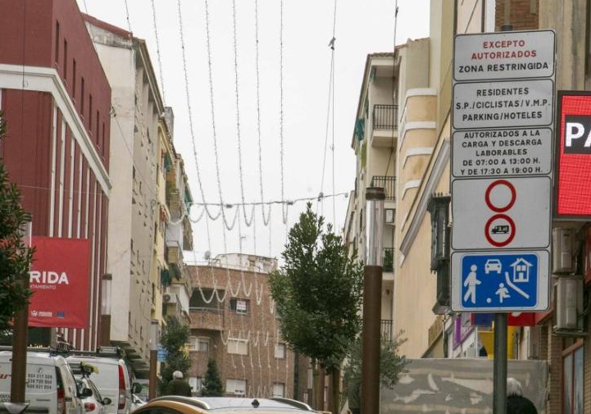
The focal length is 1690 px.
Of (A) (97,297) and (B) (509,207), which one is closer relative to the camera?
(B) (509,207)

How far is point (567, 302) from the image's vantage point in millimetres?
25991

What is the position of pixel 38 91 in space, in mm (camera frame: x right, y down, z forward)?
(-8636, -3887, 57376)

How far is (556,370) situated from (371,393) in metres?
11.1

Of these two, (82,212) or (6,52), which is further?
(82,212)

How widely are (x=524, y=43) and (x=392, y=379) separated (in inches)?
617

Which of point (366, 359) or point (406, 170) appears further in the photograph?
point (406, 170)

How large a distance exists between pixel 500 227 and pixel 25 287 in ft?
28.2

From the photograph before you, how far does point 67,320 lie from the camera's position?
4905cm

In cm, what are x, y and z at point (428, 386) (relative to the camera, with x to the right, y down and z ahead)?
(241, 325, 3057)

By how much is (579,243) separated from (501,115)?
1317cm

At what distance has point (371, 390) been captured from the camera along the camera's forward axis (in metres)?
19.7

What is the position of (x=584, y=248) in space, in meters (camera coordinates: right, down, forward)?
(4.44, 0.64, 25.95)

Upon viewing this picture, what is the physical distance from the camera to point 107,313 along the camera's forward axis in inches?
2838

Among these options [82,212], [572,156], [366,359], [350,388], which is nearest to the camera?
[572,156]

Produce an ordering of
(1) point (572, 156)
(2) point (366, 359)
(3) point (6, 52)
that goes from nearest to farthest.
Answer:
1. (1) point (572, 156)
2. (2) point (366, 359)
3. (3) point (6, 52)

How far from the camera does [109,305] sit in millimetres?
71035

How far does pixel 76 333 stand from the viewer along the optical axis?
68.5 m

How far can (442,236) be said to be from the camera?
3491 centimetres

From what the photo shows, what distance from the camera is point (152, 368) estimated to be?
243 feet

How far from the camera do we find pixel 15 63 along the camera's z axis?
56887 mm

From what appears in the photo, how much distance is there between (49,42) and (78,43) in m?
7.53

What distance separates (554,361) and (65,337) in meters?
37.8
